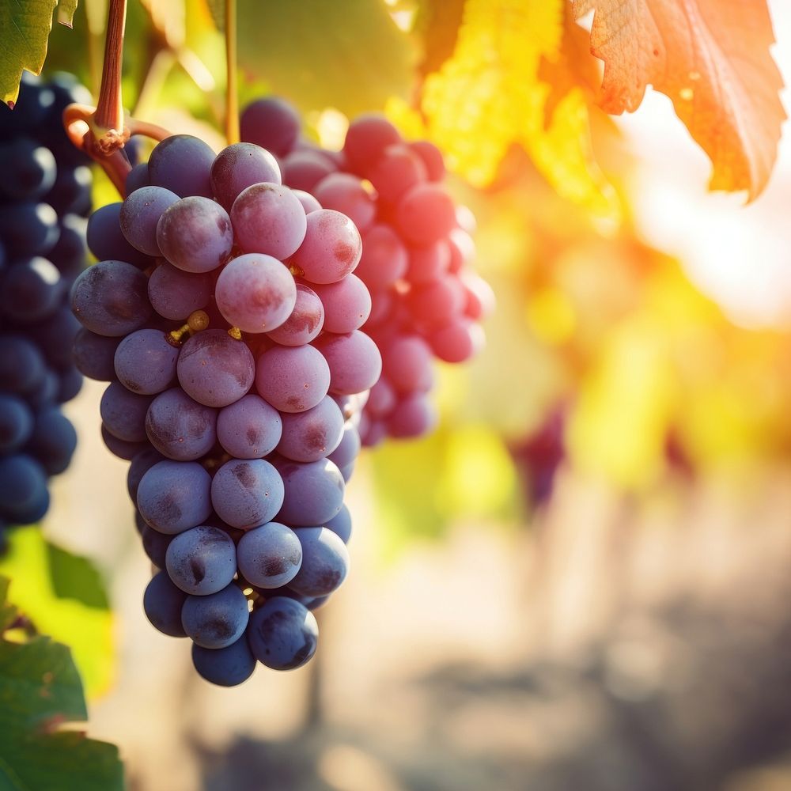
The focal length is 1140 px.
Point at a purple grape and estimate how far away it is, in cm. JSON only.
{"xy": [255, 293], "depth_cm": 25.0}
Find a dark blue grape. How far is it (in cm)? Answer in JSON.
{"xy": [282, 633], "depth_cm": 27.9}
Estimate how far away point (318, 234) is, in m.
0.265
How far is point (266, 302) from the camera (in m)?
0.251
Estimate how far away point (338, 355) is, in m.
0.281
